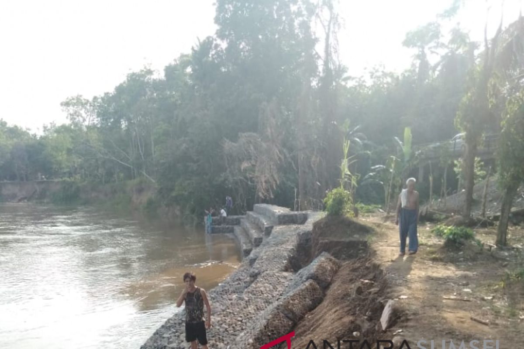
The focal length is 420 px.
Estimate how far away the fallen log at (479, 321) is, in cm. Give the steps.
Edges: (469, 318), (489, 324)
Real size ~ 19.7 cm
Size in the image = sqrt((489 - 469)**2 + (324 - 318)**2) = 21 px
Distance from the camera = focal length * real size / size in the image = 420 * 19.7 / 21 = 394.0 cm
